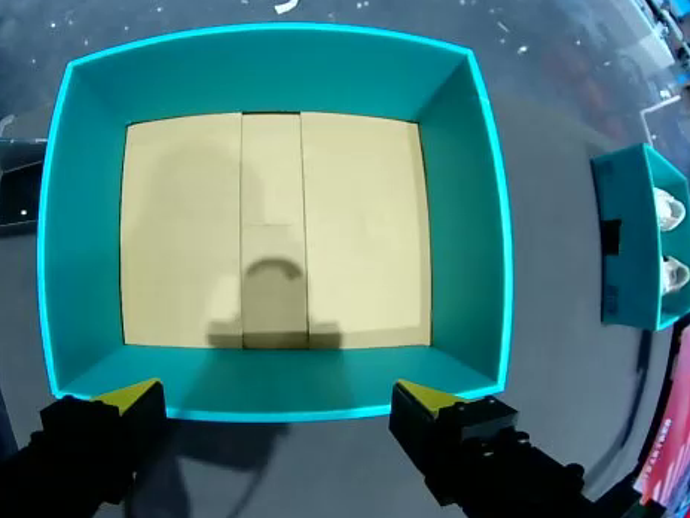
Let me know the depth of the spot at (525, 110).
407 mm

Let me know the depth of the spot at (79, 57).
270 mm

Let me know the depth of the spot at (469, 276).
283 mm

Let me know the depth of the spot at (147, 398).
79 mm

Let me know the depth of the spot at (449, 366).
276 mm

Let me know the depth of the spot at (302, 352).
317 mm

